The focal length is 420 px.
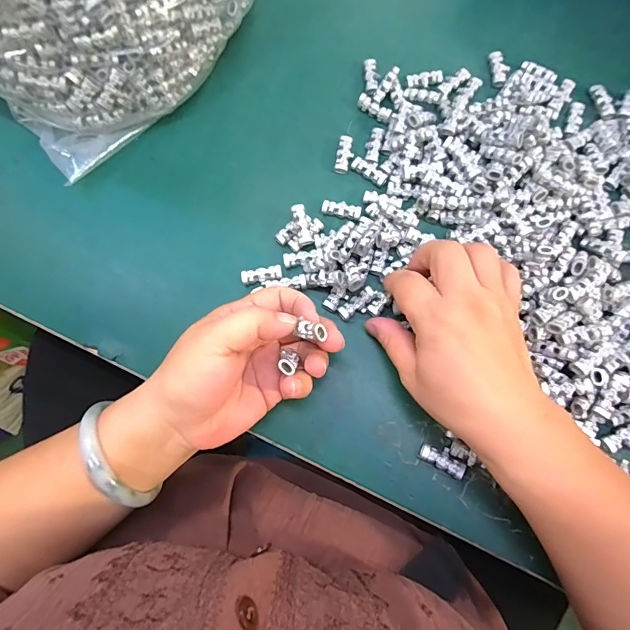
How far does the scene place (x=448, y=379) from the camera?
0.228 m

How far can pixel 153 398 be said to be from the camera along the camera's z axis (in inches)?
9.08

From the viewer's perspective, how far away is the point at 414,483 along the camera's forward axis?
0.916ft

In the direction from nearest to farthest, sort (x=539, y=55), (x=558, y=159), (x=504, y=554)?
1. (x=504, y=554)
2. (x=558, y=159)
3. (x=539, y=55)

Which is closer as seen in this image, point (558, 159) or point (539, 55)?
point (558, 159)

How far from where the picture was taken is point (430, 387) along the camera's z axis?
9.37 inches

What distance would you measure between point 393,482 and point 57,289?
0.281m

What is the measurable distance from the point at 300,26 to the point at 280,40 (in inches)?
0.89

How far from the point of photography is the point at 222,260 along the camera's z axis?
0.315m

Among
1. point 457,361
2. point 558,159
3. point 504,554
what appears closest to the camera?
point 457,361

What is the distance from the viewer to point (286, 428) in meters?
0.289

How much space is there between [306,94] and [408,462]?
0.999 feet

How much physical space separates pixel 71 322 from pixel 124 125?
0.164m

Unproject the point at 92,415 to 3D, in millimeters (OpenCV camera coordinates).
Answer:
(-133, 60, 248)

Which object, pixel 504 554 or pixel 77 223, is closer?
pixel 504 554

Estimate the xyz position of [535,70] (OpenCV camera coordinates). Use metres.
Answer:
(0.181, -0.201, 0.343)

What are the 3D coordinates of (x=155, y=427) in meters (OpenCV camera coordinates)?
(-0.090, 0.063, 0.234)

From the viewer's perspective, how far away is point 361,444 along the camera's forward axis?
286 mm

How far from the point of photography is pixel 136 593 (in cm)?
17.7

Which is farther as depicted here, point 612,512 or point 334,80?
point 334,80

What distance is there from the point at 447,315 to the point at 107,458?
0.205 metres

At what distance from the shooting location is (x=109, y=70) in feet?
0.974

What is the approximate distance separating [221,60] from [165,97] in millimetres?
71
